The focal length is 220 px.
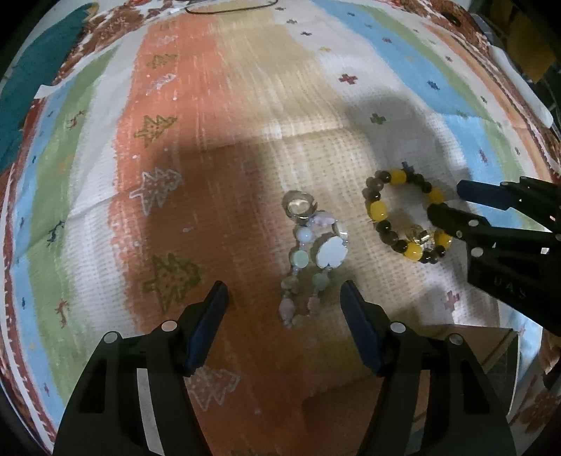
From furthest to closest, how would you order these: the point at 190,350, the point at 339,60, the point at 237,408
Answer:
the point at 339,60 > the point at 237,408 > the point at 190,350

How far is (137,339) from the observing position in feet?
0.218

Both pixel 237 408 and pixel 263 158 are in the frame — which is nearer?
pixel 237 408

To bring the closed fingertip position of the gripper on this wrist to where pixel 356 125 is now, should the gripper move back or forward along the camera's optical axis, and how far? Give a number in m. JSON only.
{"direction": "forward", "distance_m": 0.026}

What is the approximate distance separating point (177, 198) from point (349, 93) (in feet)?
0.568

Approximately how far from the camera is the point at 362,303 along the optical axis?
91 millimetres

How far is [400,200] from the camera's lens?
144 mm

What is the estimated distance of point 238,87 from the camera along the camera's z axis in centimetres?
16.1

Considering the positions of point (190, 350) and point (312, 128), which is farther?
point (312, 128)

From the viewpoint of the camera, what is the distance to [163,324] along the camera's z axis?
7.2cm

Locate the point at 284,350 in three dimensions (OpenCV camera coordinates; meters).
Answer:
(0.000, 0.072, 0.116)

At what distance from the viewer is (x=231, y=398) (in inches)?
4.01

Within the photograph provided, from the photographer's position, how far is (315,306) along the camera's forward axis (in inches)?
4.88

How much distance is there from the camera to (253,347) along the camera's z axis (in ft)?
0.374

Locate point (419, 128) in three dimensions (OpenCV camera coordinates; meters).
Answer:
(0.129, -0.098, 0.159)

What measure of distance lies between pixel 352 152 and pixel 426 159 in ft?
0.241

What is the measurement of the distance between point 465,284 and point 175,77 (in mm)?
340

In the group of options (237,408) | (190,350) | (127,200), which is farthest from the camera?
(127,200)

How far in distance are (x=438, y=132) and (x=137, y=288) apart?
291 mm

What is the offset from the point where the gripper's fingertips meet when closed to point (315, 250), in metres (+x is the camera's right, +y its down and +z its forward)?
(0.020, -0.023, 0.001)

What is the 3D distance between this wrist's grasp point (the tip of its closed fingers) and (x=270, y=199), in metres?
0.057

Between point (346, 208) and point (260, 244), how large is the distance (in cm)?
6.1

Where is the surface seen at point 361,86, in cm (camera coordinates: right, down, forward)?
(7.6, -14.3, 16.9)

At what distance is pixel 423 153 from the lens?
0.153 m

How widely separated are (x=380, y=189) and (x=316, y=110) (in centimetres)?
8.3

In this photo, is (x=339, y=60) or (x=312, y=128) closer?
(x=312, y=128)

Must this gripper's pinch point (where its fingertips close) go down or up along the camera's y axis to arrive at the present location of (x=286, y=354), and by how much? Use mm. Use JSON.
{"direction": "down", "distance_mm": 40}
